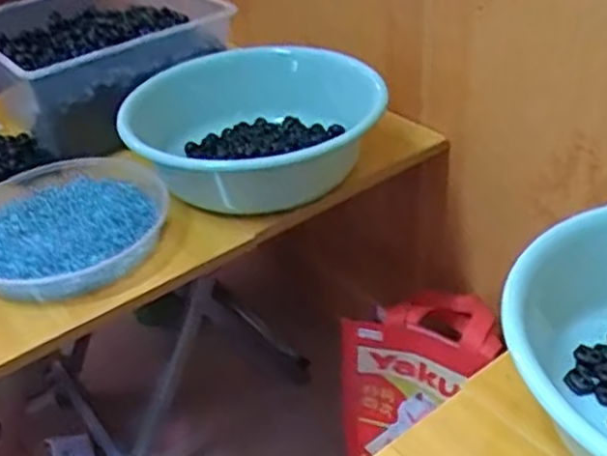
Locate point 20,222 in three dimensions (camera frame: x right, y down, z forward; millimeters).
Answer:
(-305, -6, 775)

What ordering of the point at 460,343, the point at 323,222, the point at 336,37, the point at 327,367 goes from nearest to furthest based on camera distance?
the point at 460,343 → the point at 323,222 → the point at 327,367 → the point at 336,37

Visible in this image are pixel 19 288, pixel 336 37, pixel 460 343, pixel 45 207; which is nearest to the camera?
pixel 19 288

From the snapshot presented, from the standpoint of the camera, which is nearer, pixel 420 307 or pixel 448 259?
pixel 420 307

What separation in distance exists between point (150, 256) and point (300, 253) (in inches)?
12.98

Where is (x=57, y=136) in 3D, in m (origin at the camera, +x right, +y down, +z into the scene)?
(-0.304, -0.113, 0.890)

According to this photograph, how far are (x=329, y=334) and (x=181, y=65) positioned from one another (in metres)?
0.488

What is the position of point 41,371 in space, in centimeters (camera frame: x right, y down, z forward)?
(-43.4, 23.7, 119.1)

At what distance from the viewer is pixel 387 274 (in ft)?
3.564

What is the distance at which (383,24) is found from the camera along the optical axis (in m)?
0.923

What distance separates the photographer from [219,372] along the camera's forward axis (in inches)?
45.36

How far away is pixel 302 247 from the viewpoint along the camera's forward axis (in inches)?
40.59

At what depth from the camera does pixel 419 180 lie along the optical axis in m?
0.970

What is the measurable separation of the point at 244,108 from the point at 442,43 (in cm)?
25.2

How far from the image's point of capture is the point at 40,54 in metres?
1.011

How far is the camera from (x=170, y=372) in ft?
3.397

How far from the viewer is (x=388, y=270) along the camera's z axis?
1.080 m

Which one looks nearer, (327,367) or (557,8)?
(557,8)

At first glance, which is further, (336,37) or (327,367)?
(336,37)

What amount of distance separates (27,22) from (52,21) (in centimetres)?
4.2

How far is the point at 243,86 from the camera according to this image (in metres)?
0.873

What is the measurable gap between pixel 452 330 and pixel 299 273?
0.836 feet

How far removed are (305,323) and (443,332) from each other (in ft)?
0.900
